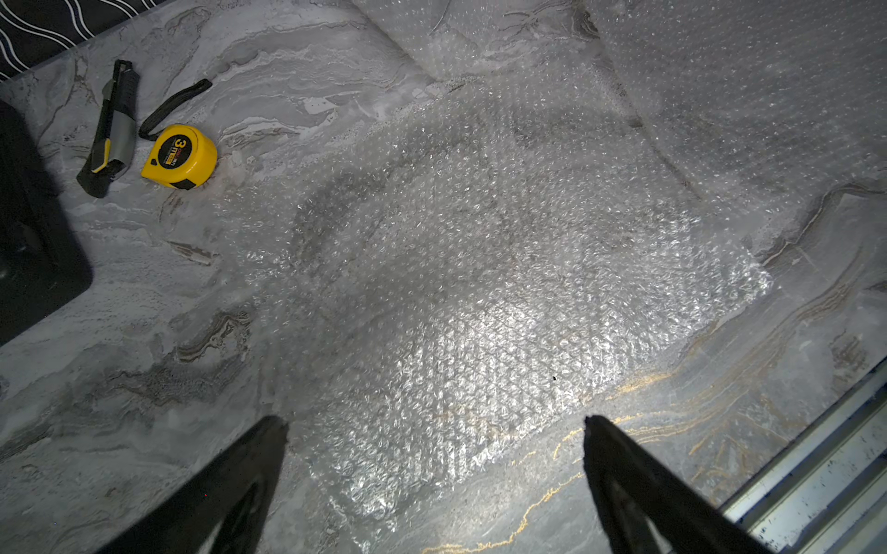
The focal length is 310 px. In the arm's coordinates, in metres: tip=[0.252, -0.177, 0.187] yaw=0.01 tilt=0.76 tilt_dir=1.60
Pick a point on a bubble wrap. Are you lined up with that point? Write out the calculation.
Bubble wrap: pixel (482, 260)
Spot straight below the gripper: (440, 389)
Gap right in the picture ≈ 0.039 m
Gap up in the picture ≈ 0.108 m
Picture right, in the arm's axes = (cos(yaw), sin(yaw)) = (cos(0.01), sin(0.01)) = (1.000, 0.010)
Picture up, in the arm's axes = (-sin(yaw), cos(yaw)) = (-0.010, 1.000)
Move = gap right * picture right + gap up * picture up = 0.039 * (1.000, 0.010) + 0.108 * (-0.010, 1.000) = (0.038, 0.108) m
New position = tip + move = (0.252, -0.177) + (0.038, 0.108) = (0.290, -0.069) m
Distance to move = sqrt(0.038^2 + 0.108^2) = 0.114 m
Lined up (within 0.02 m)? 0.114 >= 0.02, so no
